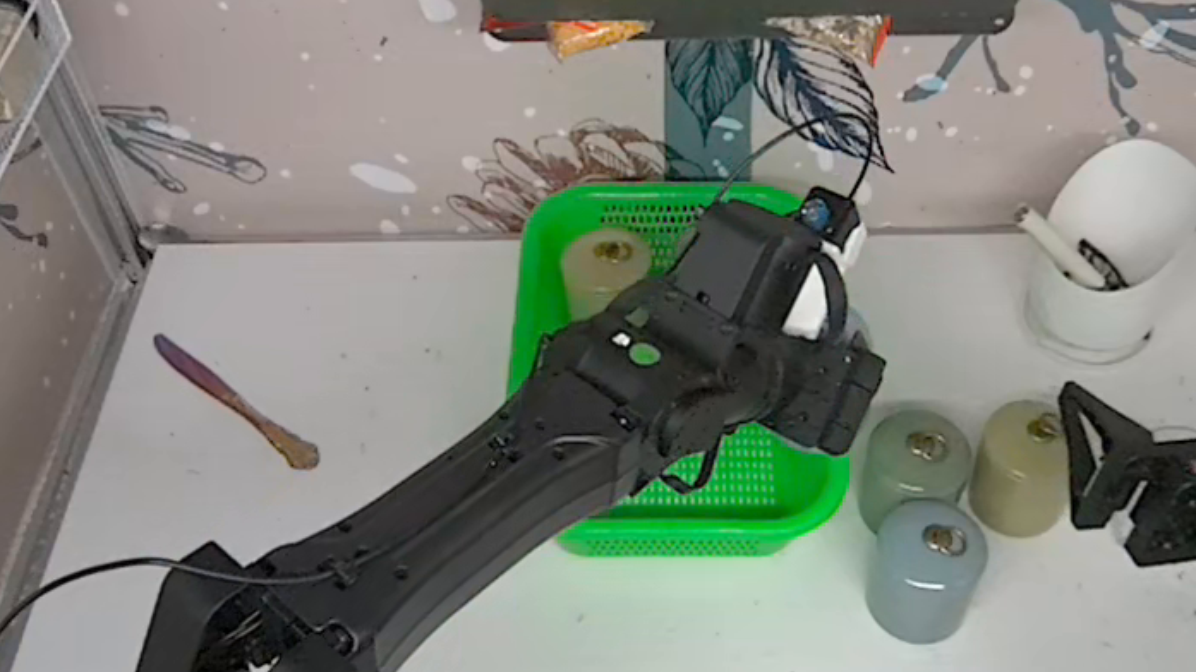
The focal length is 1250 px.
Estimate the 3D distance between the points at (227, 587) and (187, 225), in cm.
84.7
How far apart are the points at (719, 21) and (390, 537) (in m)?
0.537
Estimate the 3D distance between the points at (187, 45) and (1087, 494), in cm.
87.2
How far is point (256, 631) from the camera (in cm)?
51.3
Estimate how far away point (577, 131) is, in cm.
119.3
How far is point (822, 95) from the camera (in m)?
1.176
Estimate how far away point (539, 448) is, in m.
0.561
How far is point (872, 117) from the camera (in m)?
1.193
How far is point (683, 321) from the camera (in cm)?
65.5
